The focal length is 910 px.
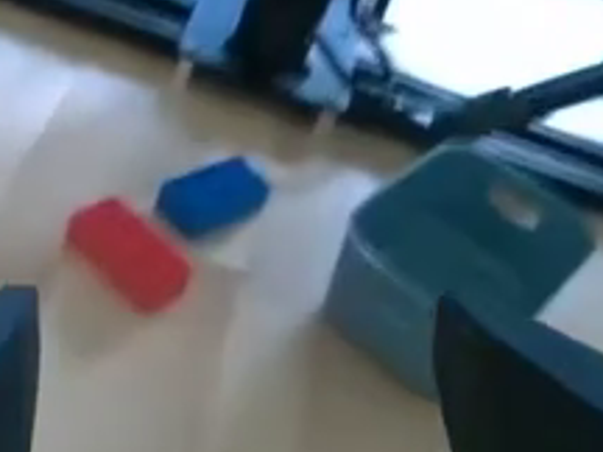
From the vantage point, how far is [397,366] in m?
0.492

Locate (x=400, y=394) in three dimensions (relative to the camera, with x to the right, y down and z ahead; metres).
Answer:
(0.049, 0.088, 0.491)

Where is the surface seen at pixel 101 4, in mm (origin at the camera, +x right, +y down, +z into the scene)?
(-148, -164, 648)

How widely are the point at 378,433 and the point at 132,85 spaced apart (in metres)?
0.293

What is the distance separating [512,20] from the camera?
90.7cm

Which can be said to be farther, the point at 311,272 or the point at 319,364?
the point at 311,272

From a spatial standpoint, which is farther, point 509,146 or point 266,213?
point 509,146

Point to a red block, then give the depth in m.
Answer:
(129,252), 0.468 m

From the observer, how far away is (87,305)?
45.3 cm

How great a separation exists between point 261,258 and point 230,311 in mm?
50

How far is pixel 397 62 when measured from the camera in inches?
28.79

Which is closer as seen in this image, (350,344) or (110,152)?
(350,344)

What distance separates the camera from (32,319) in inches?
3.88

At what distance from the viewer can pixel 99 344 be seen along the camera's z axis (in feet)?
1.435

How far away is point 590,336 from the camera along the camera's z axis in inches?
23.13

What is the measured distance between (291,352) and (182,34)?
280 millimetres

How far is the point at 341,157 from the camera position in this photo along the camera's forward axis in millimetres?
637

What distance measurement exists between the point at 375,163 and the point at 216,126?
11.6 centimetres
